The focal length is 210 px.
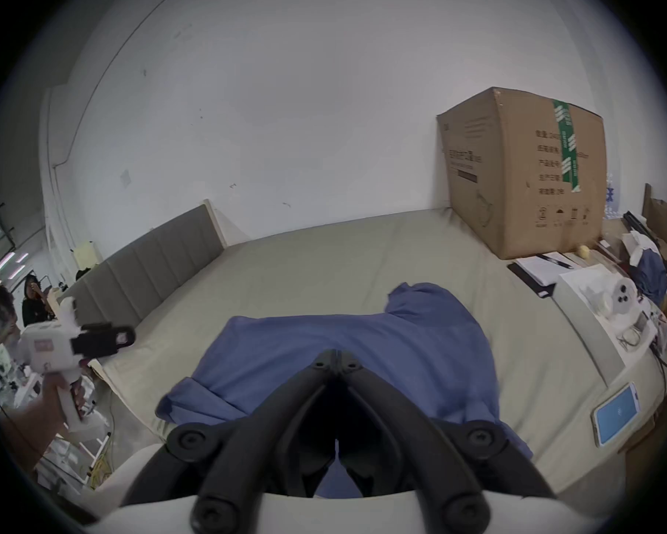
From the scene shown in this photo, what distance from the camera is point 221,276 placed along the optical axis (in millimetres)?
924

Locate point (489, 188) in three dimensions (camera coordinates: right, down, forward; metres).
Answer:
(0.488, -0.243, 0.508)

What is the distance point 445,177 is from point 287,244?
2.990 ft

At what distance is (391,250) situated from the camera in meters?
0.718

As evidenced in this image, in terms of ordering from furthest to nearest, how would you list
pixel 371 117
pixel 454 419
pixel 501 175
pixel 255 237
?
pixel 255 237 → pixel 371 117 → pixel 501 175 → pixel 454 419

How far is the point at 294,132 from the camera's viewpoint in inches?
38.67

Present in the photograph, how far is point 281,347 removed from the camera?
443 mm

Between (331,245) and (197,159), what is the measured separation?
117.2 cm

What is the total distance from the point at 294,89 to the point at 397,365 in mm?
1276

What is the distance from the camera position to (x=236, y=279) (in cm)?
84.2

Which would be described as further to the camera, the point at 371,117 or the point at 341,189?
the point at 341,189

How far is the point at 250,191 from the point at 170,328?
3.043ft

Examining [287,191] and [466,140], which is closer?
[466,140]

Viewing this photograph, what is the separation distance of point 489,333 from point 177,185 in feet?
6.390

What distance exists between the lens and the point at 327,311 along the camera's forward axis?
0.519 metres

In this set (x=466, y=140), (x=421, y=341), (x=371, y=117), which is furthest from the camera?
(x=371, y=117)

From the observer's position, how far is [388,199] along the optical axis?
1082 millimetres

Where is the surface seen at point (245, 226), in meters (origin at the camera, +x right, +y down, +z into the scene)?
(-0.607, -0.274, 1.341)

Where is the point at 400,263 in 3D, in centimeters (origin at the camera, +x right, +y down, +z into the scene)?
(20.9, -1.0, 62.8)

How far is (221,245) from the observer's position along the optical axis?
4.501 feet

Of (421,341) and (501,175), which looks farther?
(501,175)

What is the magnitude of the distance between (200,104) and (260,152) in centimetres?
62.4

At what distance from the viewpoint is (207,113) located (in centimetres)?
95.8
